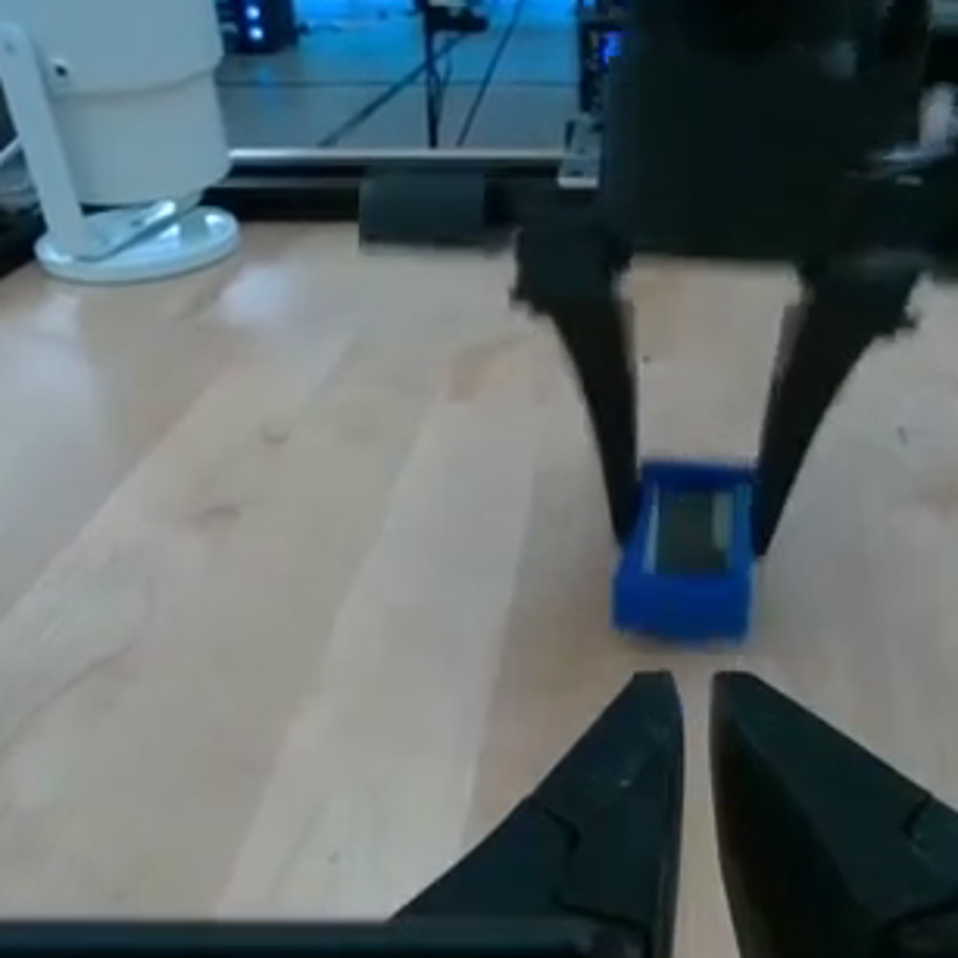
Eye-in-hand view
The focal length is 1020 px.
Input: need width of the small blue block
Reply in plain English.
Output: Around 3.3 centimetres, I'd say.
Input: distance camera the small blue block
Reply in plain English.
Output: Estimated at 25.5 centimetres.
